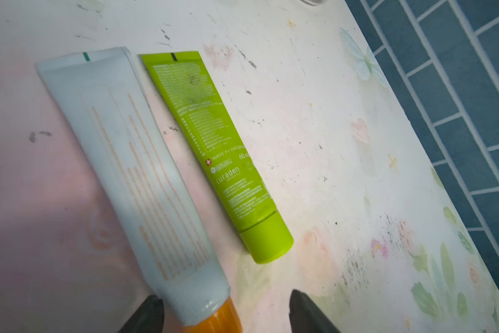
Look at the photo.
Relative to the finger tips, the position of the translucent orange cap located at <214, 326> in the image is lower.
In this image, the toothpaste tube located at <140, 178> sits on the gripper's left.
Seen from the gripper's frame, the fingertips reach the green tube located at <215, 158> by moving 1 cm to the left, 3 cm up and 6 cm forward.
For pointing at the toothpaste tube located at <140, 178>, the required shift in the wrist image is up.
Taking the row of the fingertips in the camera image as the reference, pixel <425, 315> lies below it.
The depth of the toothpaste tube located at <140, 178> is 11 cm.
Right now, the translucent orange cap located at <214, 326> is 2 cm from the gripper tips.
